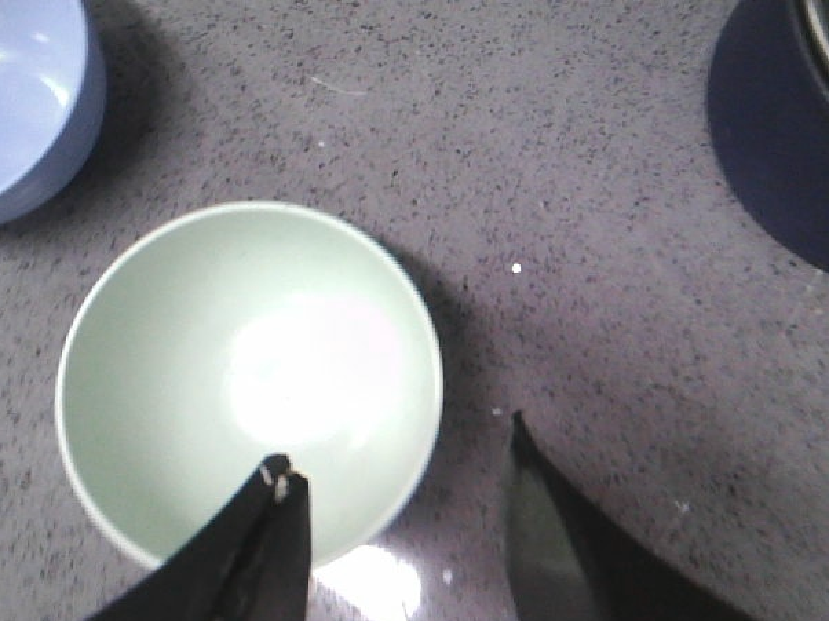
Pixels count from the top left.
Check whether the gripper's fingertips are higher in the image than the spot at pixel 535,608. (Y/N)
Y
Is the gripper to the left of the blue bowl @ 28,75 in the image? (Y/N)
N
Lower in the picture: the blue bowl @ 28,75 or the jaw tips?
the jaw tips
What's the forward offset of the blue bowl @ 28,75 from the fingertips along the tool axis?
23.6cm
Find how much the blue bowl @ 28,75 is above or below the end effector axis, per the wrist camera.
6.4cm up
